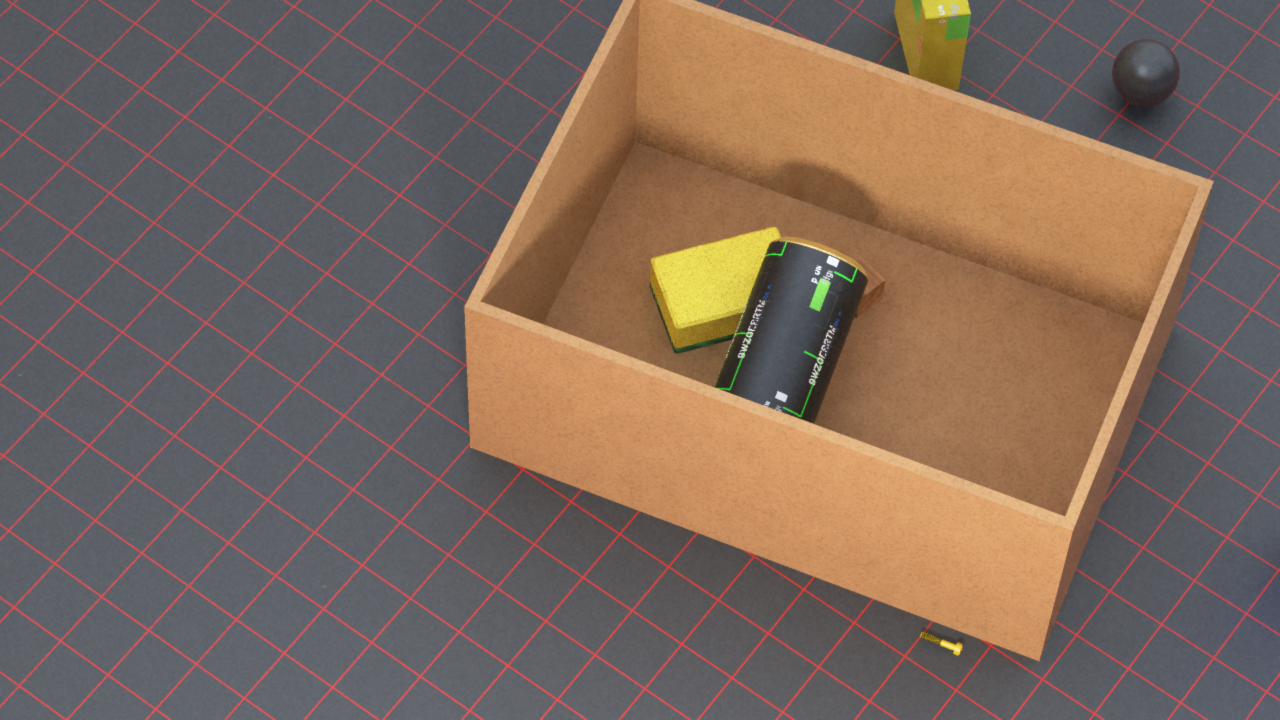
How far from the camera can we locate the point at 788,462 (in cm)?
218.0

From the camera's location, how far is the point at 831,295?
2.28 metres

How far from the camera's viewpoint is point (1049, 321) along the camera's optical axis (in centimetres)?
238.0

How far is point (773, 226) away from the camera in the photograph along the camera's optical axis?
7.916ft

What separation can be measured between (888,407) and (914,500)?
0.20 meters

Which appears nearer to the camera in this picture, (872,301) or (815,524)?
(815,524)

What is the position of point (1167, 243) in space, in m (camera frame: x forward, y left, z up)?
(2.297, -0.328, 0.072)

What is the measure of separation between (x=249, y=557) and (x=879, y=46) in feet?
1.84

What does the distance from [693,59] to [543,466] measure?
275 millimetres

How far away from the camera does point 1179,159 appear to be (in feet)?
8.04

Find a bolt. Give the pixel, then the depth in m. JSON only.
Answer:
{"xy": [943, 643], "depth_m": 2.259}

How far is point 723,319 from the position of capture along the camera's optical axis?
2.34m

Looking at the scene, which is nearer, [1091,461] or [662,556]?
[1091,461]

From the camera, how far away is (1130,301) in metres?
2.37

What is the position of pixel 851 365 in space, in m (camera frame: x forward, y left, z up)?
(2.360, -0.135, -0.004)

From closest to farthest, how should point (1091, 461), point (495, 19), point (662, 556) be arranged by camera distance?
point (1091, 461) < point (662, 556) < point (495, 19)

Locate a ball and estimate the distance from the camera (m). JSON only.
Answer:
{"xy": [1145, 72], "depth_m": 2.435}

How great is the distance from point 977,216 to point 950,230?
0.03m

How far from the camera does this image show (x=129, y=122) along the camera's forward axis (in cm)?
244.8
